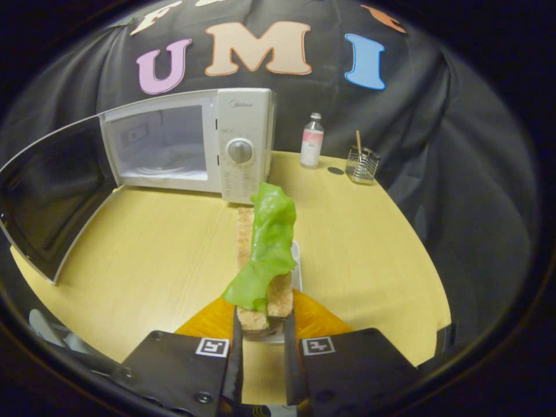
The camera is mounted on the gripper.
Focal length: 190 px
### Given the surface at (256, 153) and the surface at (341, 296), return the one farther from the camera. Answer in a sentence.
I think the surface at (256, 153).

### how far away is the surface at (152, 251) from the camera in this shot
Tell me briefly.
Somewhere near 260 mm.

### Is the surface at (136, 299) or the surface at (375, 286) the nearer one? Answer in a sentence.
The surface at (136, 299) sits closer.

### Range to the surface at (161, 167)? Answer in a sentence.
Its depth is about 385 mm.

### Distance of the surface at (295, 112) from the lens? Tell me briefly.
Close to 578 mm.

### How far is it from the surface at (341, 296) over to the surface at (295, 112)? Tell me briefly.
Straight line: 633 mm.

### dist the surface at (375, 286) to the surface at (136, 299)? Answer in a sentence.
I get 381 mm.

